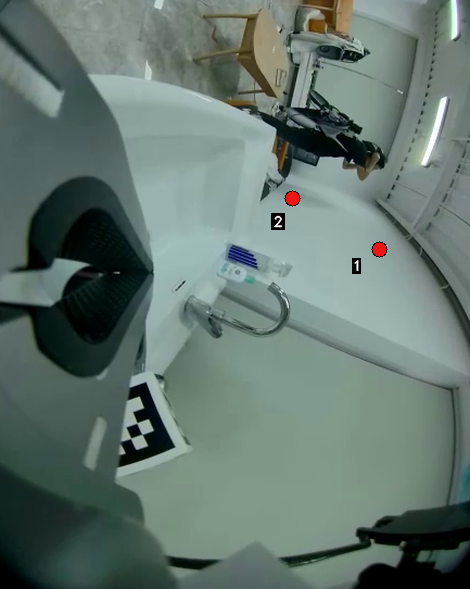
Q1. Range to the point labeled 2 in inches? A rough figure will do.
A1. 59

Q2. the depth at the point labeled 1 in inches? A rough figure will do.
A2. 45

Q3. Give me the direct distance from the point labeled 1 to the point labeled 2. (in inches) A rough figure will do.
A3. 39

